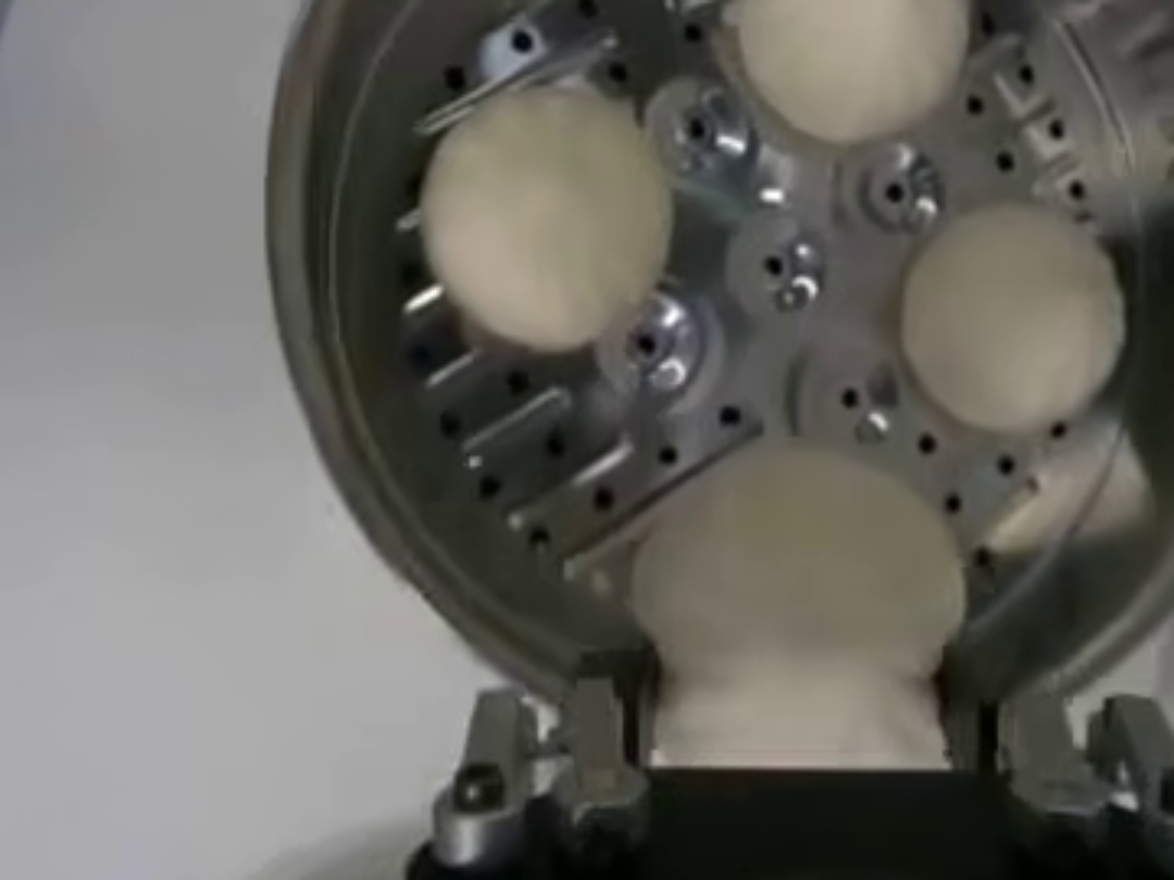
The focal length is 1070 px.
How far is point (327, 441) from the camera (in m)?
0.26
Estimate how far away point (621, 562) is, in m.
0.35
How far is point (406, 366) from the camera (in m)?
0.33
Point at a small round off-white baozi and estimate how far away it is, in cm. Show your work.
Pixel: (549, 210)
Opposite edges: (546, 89), (546, 350)
Size in pixels = 350 − 89 = 261 px
True size ≈ 7.7 cm
Distance = focal length × true size ÷ size in pixels = 1070 × 7.7 ÷ 261 = 31.6 cm
